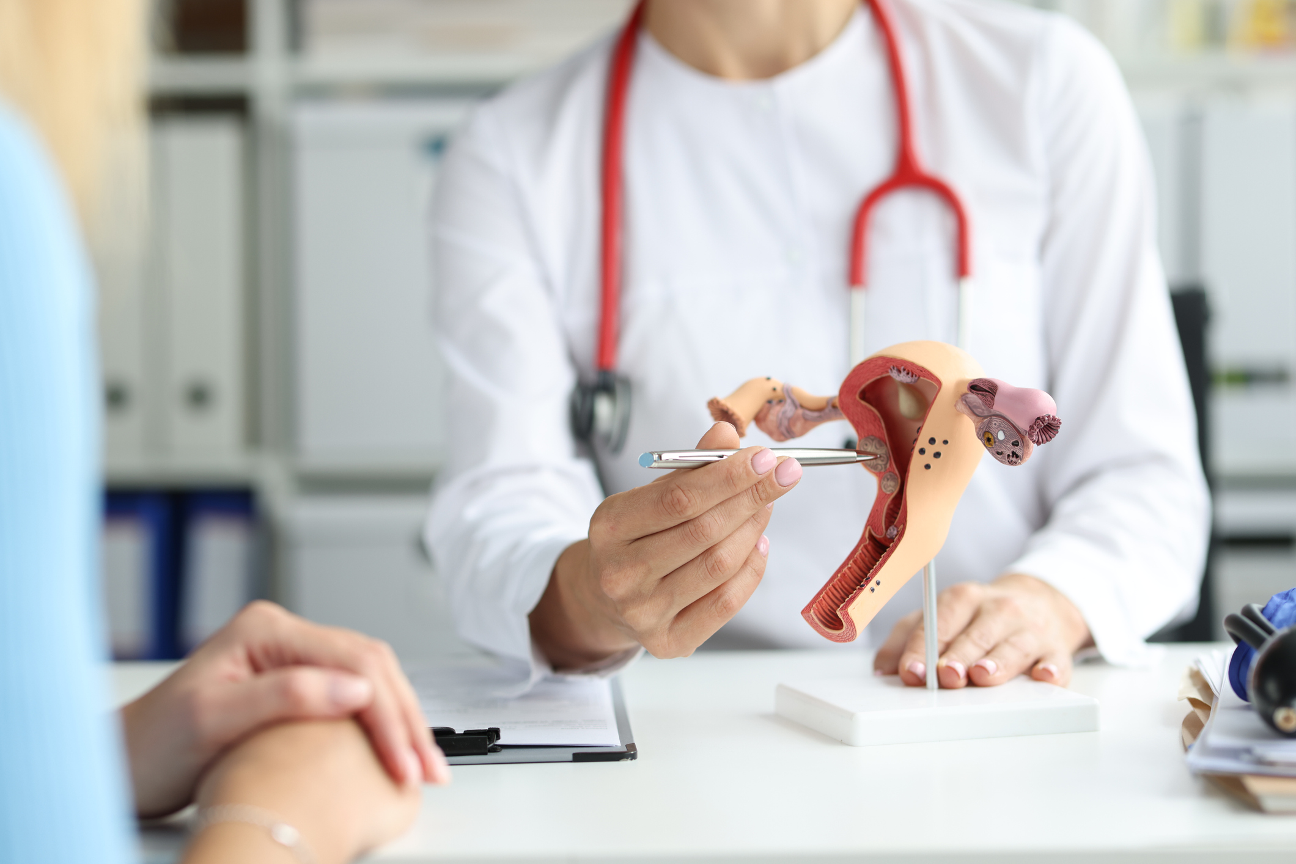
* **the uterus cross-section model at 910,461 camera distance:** 91.7 centimeters.
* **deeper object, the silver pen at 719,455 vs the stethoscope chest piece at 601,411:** The stethoscope chest piece.
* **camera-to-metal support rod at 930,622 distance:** 95.0 centimeters.
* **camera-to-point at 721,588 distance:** 93.8 centimeters.
